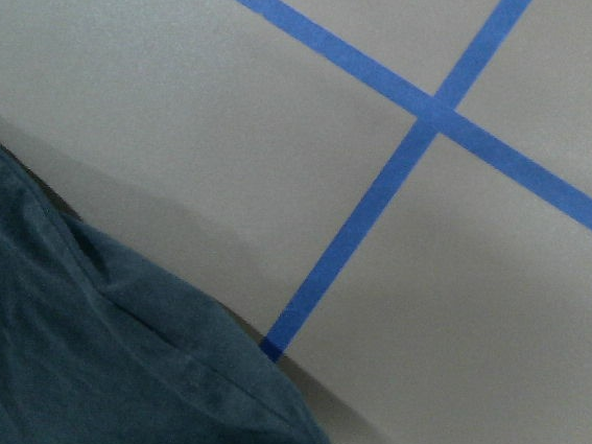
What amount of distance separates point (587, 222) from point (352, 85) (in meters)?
0.105

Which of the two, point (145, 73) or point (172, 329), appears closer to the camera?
point (172, 329)

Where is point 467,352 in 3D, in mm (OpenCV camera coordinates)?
(67, 51, 193)

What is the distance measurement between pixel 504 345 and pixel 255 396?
0.099 metres

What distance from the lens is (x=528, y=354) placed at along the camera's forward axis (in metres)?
0.189

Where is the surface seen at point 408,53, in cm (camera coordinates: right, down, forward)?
(4.6, -6.9, 19.7)

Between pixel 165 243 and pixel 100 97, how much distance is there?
2.94 inches

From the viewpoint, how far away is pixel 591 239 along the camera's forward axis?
185mm

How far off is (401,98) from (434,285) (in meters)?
0.077

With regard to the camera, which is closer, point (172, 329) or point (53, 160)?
point (172, 329)

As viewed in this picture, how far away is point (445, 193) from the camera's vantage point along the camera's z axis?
19.4 centimetres

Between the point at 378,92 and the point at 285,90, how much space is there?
0.039 metres

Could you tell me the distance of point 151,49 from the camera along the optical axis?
0.216m

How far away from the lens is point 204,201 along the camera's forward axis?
212 mm

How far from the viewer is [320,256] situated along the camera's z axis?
0.203m

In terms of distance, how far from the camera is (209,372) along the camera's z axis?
0.192 meters

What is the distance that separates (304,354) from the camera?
20.4 centimetres

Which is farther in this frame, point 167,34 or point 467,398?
point 167,34

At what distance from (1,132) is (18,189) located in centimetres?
3.6

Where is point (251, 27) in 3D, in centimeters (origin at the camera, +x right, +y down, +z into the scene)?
(-2.0, -8.5, 20.9)

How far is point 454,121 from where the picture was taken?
0.194m
